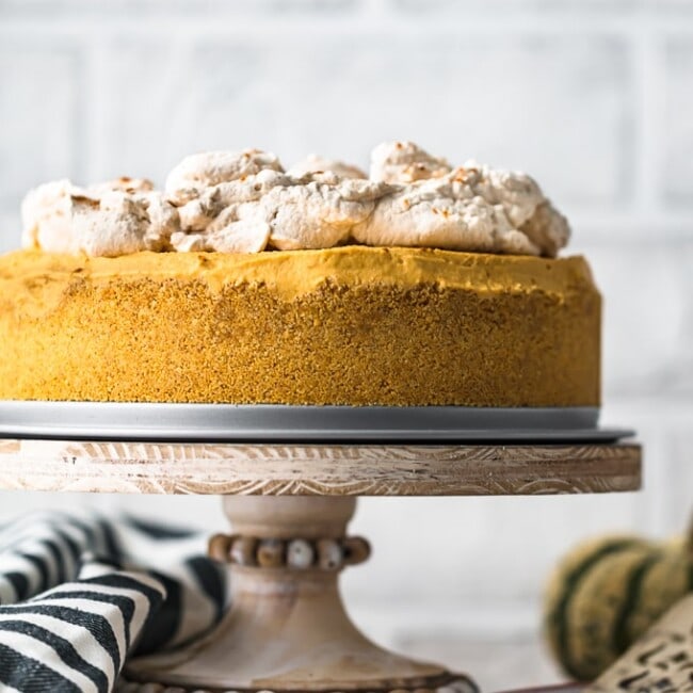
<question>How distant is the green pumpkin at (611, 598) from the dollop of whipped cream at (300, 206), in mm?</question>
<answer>372 millimeters.</answer>
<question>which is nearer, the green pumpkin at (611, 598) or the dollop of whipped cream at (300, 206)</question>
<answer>The dollop of whipped cream.</answer>
